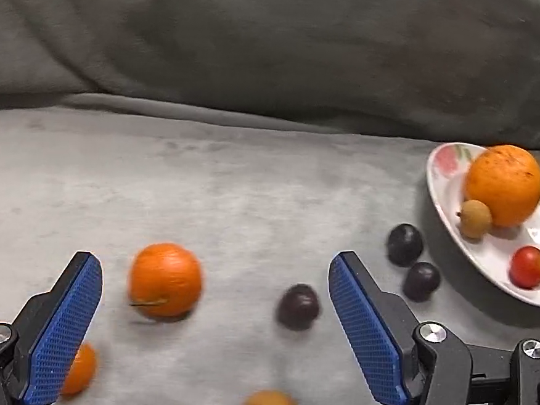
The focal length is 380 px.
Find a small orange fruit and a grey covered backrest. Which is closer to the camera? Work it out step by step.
Small orange fruit: pixel (166, 277), depth ≈ 16.8 cm
Grey covered backrest: pixel (293, 2), depth ≈ 25.5 cm
Compare the depths: 16.8 < 25.5
Closer to the camera: small orange fruit
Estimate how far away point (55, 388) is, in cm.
7.1
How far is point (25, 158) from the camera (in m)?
0.246
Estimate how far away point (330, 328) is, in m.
0.184
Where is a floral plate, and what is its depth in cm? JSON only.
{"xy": [492, 257], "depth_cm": 22.9}
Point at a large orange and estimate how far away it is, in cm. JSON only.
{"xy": [505, 177], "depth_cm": 23.1}
